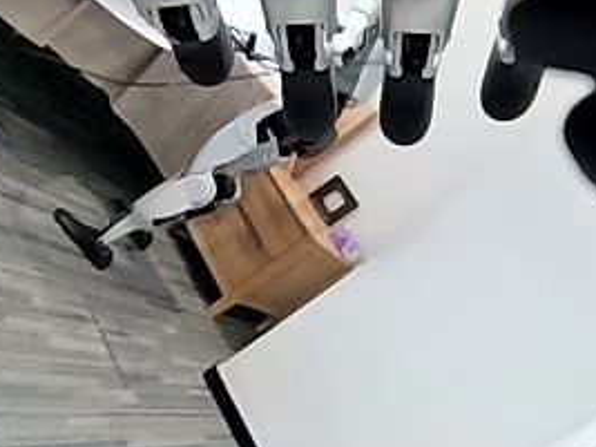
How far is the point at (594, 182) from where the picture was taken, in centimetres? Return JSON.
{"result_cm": 7.7}
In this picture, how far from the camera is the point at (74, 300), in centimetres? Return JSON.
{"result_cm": 141.6}
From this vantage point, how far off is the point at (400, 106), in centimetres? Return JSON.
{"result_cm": 20.0}
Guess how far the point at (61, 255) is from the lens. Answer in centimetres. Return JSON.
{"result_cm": 146.0}
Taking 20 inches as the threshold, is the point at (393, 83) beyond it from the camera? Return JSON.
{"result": false}
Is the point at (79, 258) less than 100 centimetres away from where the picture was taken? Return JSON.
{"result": false}
